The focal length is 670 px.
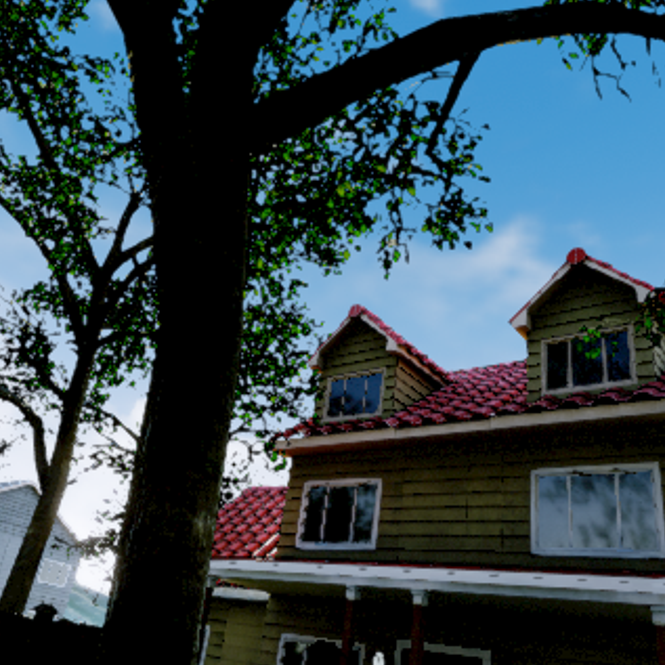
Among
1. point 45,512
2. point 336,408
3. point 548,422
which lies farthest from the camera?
point 45,512

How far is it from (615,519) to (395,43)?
322 inches

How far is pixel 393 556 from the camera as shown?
12.4m

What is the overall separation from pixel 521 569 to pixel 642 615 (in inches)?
62.4

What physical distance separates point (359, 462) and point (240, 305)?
9923 millimetres

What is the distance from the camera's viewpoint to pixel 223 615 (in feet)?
50.7

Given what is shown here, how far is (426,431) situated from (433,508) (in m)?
1.40

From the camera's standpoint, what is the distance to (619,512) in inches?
412

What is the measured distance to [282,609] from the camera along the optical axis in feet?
44.0

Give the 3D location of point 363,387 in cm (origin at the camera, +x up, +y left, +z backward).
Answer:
(-121, -66, -1477)

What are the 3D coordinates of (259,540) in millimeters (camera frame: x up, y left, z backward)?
(-5201, 1866, -16770)

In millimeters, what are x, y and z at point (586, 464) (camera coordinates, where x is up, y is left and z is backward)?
(-2143, -4074, -11063)

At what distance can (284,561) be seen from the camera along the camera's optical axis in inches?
445

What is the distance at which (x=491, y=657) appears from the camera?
10.6 meters

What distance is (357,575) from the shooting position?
10.3 m

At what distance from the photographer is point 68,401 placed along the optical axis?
1773cm

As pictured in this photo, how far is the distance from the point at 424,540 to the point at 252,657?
5199 millimetres

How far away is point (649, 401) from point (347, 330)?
6958 mm

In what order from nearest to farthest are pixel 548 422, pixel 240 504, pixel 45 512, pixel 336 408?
pixel 548 422, pixel 336 408, pixel 45 512, pixel 240 504

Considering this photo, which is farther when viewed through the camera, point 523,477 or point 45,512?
point 45,512

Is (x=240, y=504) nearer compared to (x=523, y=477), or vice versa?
(x=523, y=477)

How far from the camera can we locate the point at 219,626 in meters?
15.4
